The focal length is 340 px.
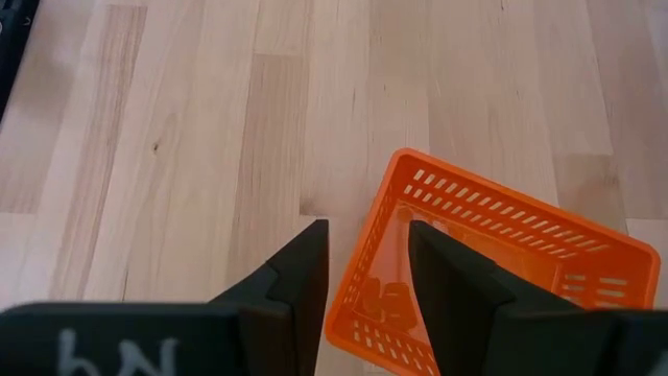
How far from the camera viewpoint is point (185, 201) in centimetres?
24.1

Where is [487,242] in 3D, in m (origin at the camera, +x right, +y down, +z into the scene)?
(0.108, 0.037, 0.237)

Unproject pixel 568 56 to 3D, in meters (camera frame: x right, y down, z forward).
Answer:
(0.195, -0.110, 0.279)

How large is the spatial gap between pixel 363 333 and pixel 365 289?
0.03 metres

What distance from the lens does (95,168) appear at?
24.6 cm

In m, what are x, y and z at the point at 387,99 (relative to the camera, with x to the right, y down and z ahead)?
(0.043, -0.070, 0.268)

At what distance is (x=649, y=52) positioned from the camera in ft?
0.91

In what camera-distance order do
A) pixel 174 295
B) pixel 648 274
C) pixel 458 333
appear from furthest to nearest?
pixel 174 295 > pixel 648 274 > pixel 458 333

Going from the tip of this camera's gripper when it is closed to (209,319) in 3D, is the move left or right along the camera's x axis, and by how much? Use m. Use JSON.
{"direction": "left", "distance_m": 0.023}

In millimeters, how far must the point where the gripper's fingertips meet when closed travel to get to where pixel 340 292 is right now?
75

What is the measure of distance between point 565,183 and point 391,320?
164mm

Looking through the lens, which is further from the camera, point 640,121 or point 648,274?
point 640,121

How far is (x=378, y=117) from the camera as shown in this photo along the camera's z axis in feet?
0.86

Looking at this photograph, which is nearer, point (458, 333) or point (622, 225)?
point (458, 333)

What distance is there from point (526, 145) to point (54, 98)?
365mm

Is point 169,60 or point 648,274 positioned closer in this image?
point 648,274

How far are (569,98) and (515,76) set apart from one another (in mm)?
46

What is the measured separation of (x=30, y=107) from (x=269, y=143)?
0.611ft

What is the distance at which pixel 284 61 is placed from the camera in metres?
0.28

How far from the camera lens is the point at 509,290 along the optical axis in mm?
66

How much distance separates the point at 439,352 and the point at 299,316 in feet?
0.13

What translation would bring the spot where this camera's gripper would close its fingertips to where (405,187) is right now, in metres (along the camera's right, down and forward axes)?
(0.037, -0.020, 0.116)

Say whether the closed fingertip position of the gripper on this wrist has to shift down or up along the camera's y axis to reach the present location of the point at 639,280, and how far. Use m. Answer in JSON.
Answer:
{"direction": "down", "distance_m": 0.030}

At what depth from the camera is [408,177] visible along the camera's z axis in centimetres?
21.4

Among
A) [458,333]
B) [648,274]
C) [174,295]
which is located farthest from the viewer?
[174,295]

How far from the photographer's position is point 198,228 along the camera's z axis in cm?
23.6

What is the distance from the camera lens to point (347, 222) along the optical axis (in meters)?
0.24
